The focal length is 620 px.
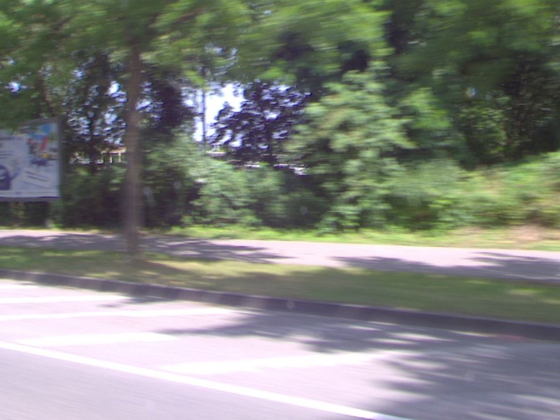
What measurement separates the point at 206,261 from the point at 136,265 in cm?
151

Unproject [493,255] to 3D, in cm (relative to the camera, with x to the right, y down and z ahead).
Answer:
(387, 79, 1162)

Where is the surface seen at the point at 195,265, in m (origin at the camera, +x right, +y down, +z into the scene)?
(-1.54, 0.96, 11.07)

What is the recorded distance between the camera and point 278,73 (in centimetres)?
1698

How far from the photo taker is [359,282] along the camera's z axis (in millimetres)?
9284

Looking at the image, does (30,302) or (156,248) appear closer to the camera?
(30,302)

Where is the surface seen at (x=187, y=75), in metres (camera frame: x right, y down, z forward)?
(-2.50, -3.50, 16.41)

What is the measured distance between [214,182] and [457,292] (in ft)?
32.2

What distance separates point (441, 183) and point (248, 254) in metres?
5.02

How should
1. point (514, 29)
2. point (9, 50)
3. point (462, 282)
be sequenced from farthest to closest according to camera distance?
point (9, 50) > point (462, 282) > point (514, 29)

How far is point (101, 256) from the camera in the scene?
12.0 metres

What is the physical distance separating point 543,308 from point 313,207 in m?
8.52

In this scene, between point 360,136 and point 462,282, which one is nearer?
point 462,282

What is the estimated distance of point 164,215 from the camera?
18.1m

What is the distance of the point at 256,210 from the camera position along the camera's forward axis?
16.6 m

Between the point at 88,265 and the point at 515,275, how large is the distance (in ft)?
22.9

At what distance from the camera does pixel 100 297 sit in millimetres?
8667

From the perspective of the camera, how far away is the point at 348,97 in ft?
50.3

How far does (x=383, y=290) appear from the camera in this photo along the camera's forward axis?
8619mm

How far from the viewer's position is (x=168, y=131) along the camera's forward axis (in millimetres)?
18527

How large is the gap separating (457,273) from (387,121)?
544 centimetres

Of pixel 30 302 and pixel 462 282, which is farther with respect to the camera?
pixel 462 282

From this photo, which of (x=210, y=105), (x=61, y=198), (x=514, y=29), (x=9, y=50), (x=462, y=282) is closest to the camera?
(x=514, y=29)
